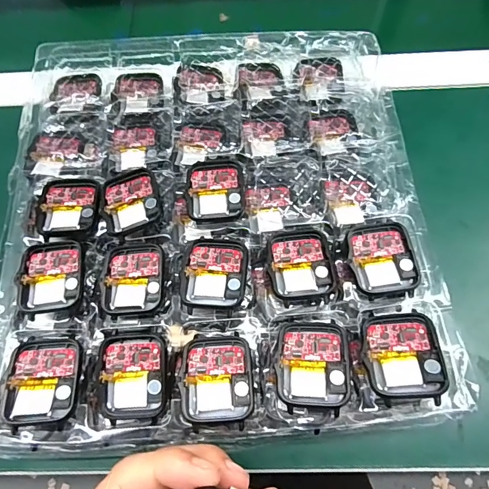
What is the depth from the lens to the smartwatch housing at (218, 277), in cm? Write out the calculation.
Opposite edges: (214, 239), (214, 307)
Physical span parallel to the image plane ≈ 4.1 cm
Span in the image = 307 - 239 = 68 px
Focal length ≈ 380 px
Depth = focal length · physical span / span in the image = 380 · 4.1 / 68 = 22.9 cm
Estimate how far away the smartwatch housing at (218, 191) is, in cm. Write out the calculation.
Opposite edges: (214, 161), (214, 221)
Physical span parallel to the image plane ≈ 4.0 cm
Span in the image = 221 - 161 = 60 px
Depth = focal length · physical span / span in the image = 380 · 4.0 / 60 = 25.3 cm
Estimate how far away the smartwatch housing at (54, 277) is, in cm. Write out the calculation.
Opposite edges: (51, 242), (51, 311)
Physical span parallel to the image plane ≈ 4.2 cm
Span in the image = 311 - 242 = 69 px
Depth = focal length · physical span / span in the image = 380 · 4.2 / 69 = 23.1 cm
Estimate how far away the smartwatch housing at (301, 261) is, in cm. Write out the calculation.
Opposite edges: (301, 231), (301, 300)
Physical span parallel to the image plane ≈ 4.1 cm
Span in the image = 300 - 231 = 69 px
Depth = focal length · physical span / span in the image = 380 · 4.1 / 69 = 22.6 cm
